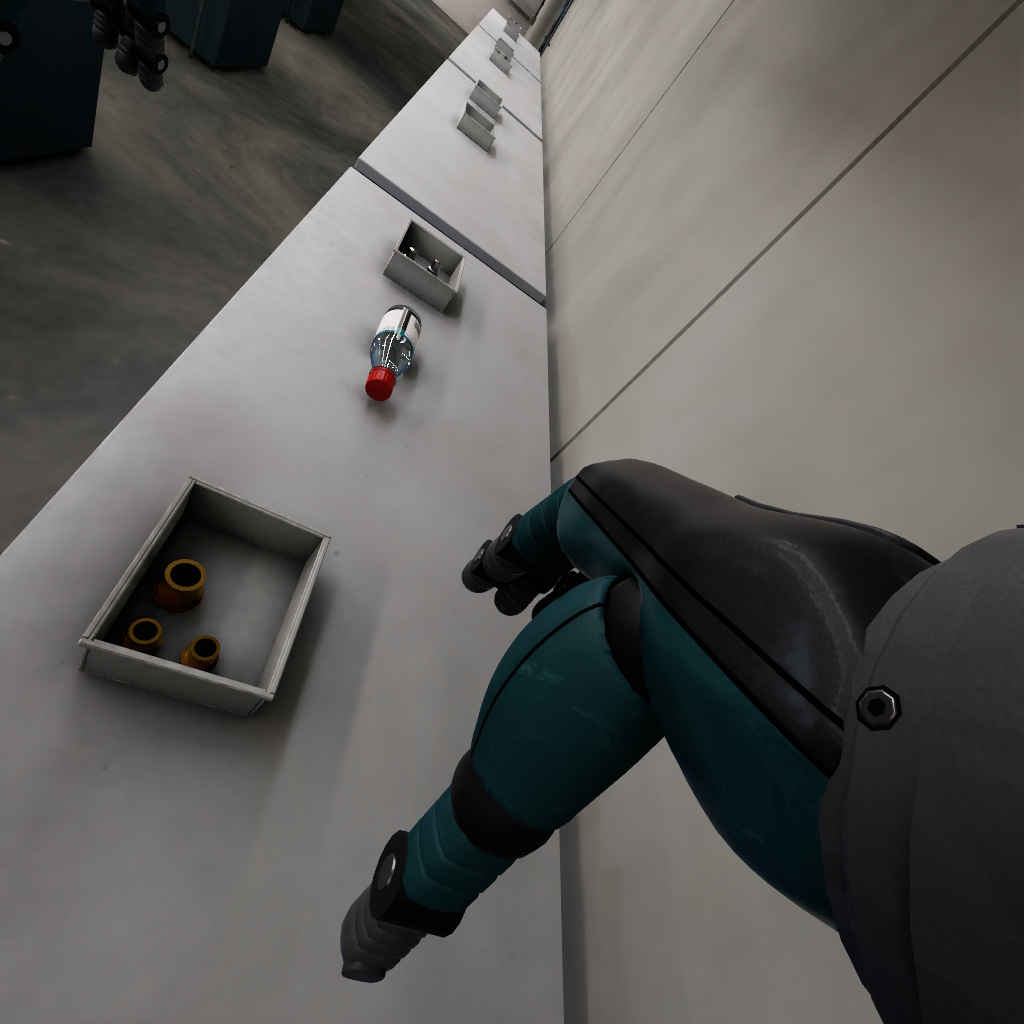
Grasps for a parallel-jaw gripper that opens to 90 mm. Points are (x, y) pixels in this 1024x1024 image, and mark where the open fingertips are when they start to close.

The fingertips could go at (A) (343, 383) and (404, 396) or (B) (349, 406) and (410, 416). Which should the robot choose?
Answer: A

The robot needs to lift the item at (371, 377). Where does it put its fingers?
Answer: [[355, 379], [393, 402]]

